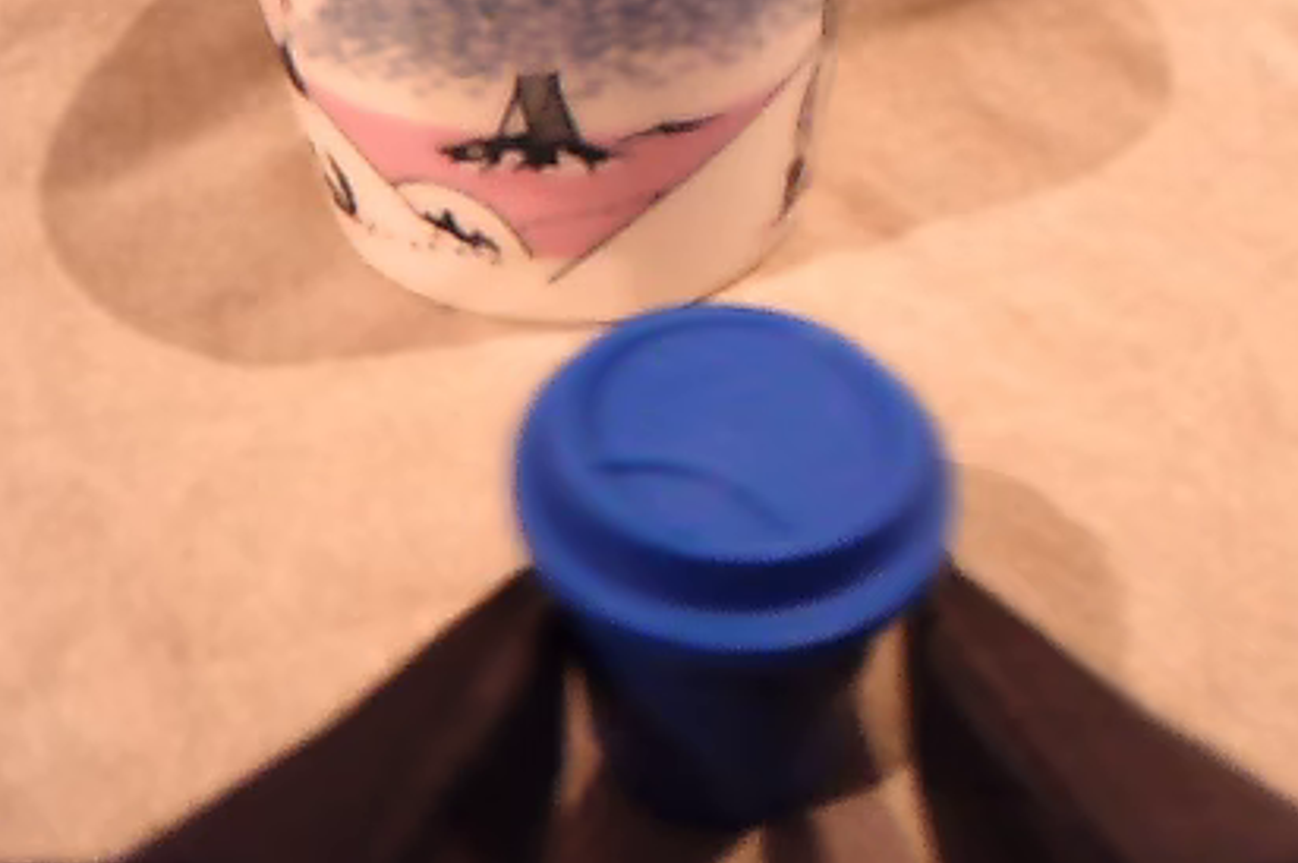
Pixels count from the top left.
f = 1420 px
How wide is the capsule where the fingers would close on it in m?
~0.031 m
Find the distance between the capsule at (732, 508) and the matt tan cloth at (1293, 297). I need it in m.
~0.111 m
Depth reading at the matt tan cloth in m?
~0.184 m
